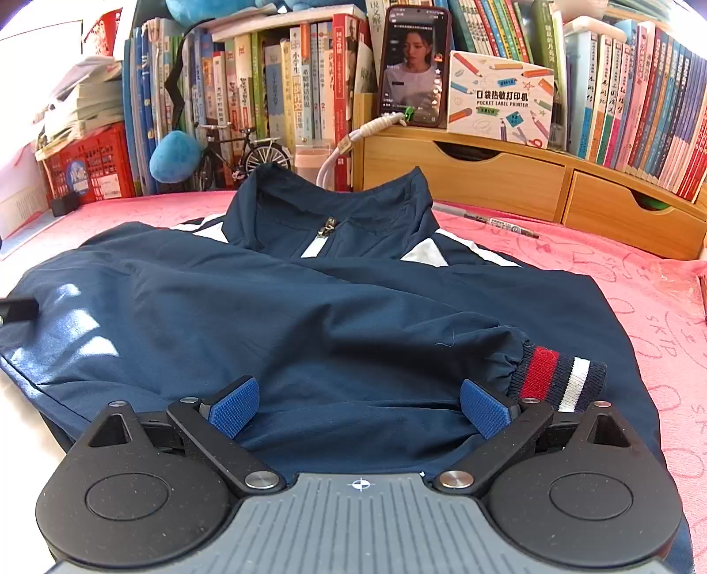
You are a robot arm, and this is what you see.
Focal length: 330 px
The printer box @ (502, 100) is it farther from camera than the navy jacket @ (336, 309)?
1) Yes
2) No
1
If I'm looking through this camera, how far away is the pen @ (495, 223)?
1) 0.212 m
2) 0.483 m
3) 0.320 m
3
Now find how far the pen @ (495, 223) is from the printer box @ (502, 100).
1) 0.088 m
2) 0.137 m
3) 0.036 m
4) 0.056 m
2
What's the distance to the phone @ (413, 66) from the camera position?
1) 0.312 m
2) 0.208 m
1
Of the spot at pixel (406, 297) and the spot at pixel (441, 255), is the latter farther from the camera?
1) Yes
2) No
1
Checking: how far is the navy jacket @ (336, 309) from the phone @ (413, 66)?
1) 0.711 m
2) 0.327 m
2
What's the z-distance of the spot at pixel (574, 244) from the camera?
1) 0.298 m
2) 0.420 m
1
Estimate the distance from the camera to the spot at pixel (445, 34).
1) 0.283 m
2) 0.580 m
1
